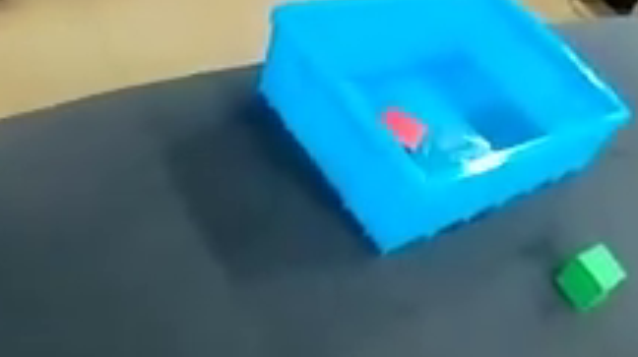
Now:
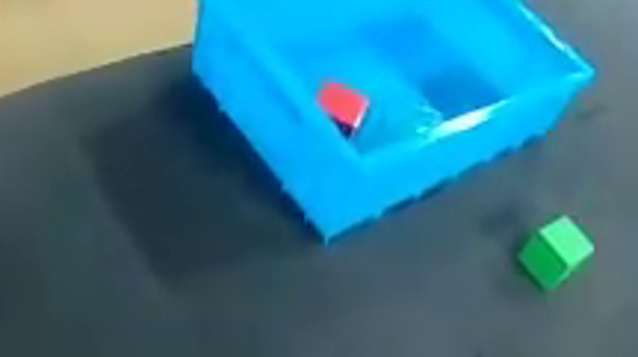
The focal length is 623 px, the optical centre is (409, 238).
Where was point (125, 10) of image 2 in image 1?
[165, 28]
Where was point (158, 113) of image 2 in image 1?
[228, 129]
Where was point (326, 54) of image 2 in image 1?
[382, 83]
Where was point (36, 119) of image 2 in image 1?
[109, 124]
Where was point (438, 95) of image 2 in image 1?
[486, 127]
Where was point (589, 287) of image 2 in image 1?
[621, 310]
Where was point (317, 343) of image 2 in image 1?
[372, 348]
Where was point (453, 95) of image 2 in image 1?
[499, 128]
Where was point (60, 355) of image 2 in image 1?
[130, 344]
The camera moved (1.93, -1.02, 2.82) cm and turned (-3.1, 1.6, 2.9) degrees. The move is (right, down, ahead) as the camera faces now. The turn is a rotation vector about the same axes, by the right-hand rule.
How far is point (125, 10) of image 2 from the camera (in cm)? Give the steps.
Match in image 1: (165, 28)
Lens distortion: too large to triangulate
Depth by eye ≈ 143.5 cm
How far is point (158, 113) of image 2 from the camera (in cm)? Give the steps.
Match in image 1: (228, 129)
Lens distortion: too large to triangulate
Depth by eye ≈ 35.8 cm
